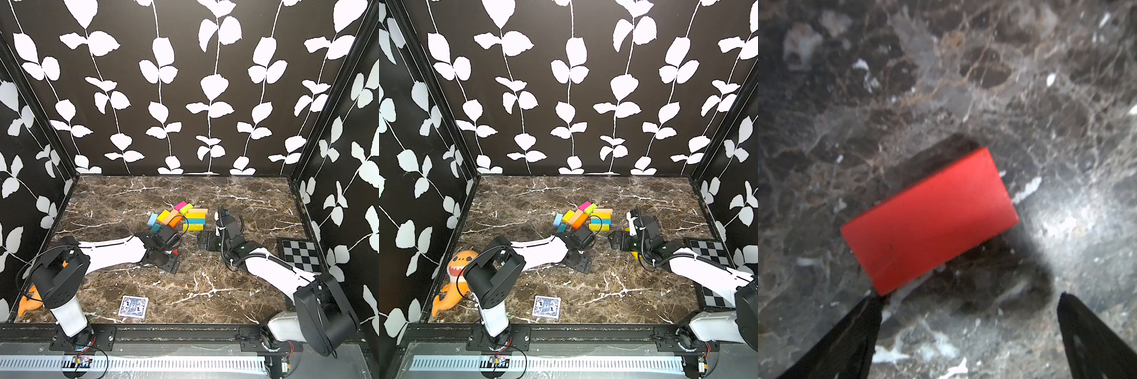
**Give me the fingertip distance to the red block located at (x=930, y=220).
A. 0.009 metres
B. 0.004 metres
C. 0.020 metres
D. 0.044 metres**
D. 0.044 metres

